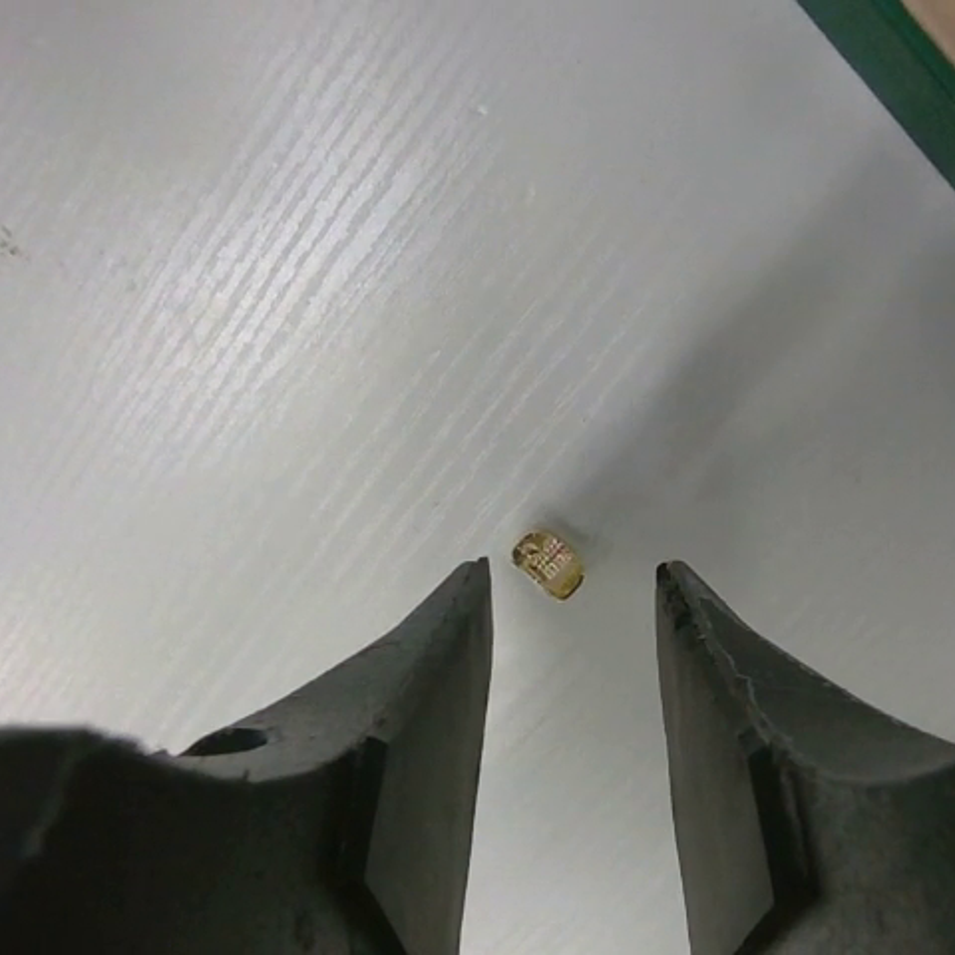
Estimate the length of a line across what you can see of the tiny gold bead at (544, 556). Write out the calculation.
True size ≈ 1.4 cm
Endpoints: (524, 536), (576, 588)
Size in pixels = √((576 - 524)² + (588 - 536)²) = 74 px
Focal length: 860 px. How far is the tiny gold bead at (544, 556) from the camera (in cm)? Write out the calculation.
Depth = focal length × true size / size in pixels = 860 × 1.4 / 74 = 16.3 cm
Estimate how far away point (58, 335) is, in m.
0.16
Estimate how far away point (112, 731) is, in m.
0.18
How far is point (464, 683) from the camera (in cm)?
10.8
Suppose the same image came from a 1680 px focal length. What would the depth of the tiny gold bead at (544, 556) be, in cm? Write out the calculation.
Depth = focal length × true size / size in pixels = 1680 × 1.4 / 74 = 31.8 cm
